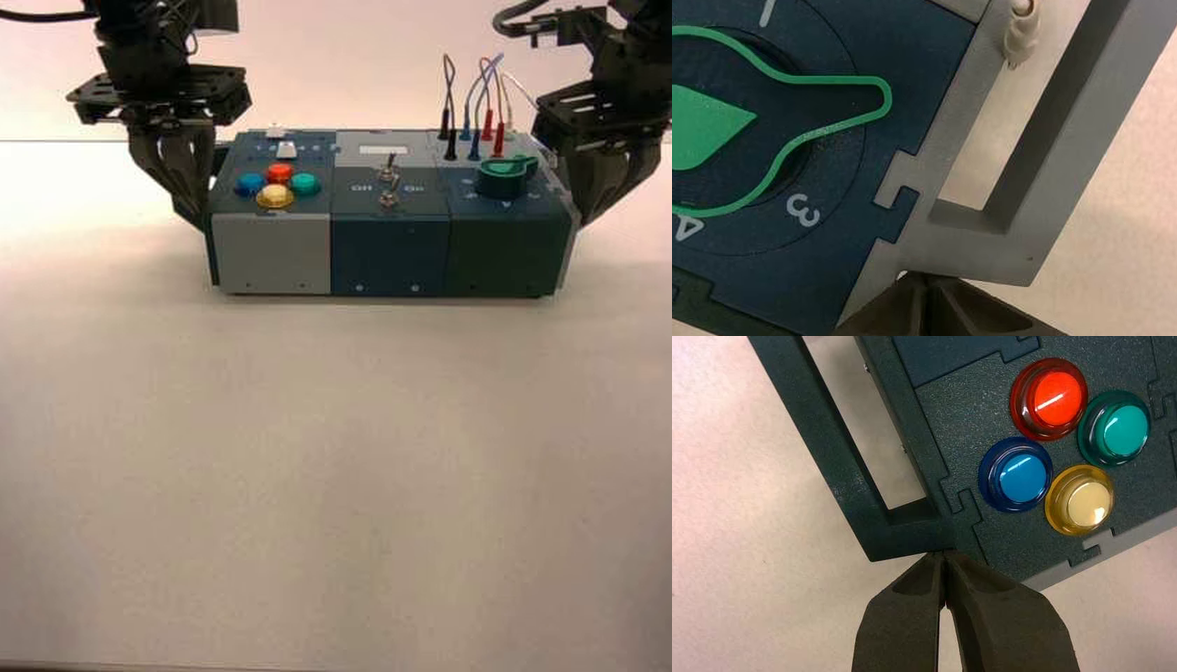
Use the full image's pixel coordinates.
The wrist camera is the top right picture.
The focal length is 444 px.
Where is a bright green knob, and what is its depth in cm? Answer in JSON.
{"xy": [717, 122], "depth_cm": 10.9}
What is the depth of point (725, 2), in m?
0.103
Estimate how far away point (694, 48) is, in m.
0.105
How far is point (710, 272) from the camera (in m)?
0.124
